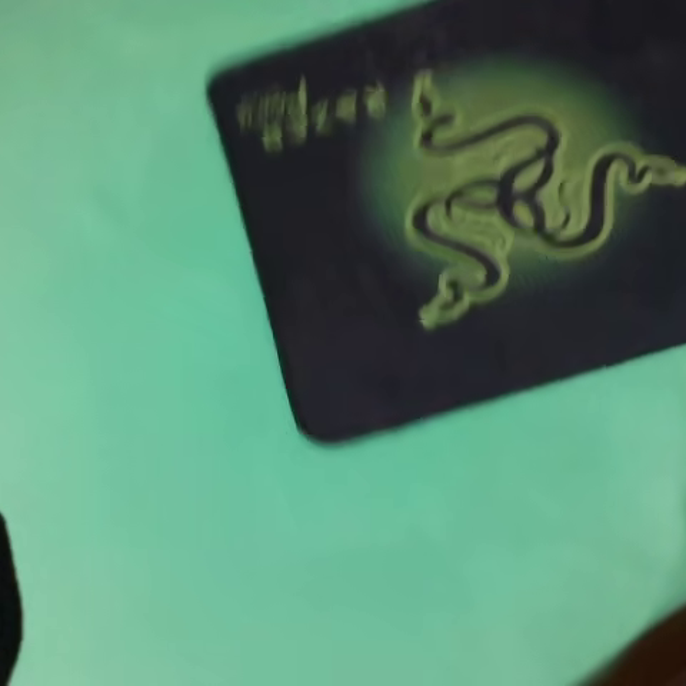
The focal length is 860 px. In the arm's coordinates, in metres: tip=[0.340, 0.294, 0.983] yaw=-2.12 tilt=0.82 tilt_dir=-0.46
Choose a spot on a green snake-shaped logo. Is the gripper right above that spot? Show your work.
Green snake-shaped logo: at (466, 227)
Spot straight below the gripper: (407, 672)
Error right in the picture ≈ 0.039 m
Error up in the picture ≈ 0.209 m
Picture right, in the arm's axes = (cos(yaw), sin(yaw)) = (cos(-2.12), sin(-2.12)) = (-0.522, -0.853)
Picture up, in the arm's axes = (-sin(yaw), cos(yaw)) = (0.853, -0.522)
Move = error right × picture right + error up × picture up = 0.039 × (-0.522, -0.853) + 0.209 × (0.853, -0.522) = (0.158, -0.142) m
New position = tip + move = (0.340, 0.294) + (0.158, -0.142) = (0.498, 0.152) m
Distance to move = √(0.158² + (-0.142)²) = 0.212 m
Lined up (within 0.02 m)? 0.212 ≥ 0.02, so no
